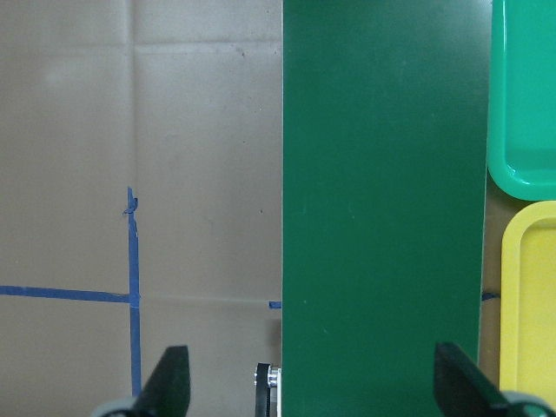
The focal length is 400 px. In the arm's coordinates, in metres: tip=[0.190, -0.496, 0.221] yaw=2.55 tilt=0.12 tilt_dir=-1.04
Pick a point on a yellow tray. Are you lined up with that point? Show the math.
Yellow tray: at (527, 317)
Spot straight below the gripper: (317, 276)
Error right in the image ≈ 0.186 m
Error up in the image ≈ -0.051 m
Image right, in the arm's axes = (cos(yaw), sin(yaw)) = (cos(2.55), sin(2.55)) = (-0.830, 0.558)
Image up, in the arm's axes = (-sin(yaw), cos(yaw)) = (-0.558, -0.830)
Move = error right * image right + error up * image up = 0.186 * (-0.830, 0.558) + (-0.051) * (-0.558, -0.830) = (-0.126, 0.146) m
New position = tip + move = (0.190, -0.496) + (-0.126, 0.146) = (0.064, -0.350) m
Length of the move = sqrt((-0.126)^2 + 0.146^2) = 0.193 m
Lined up (within 0.02 m)? 0.193 >= 0.02, so no
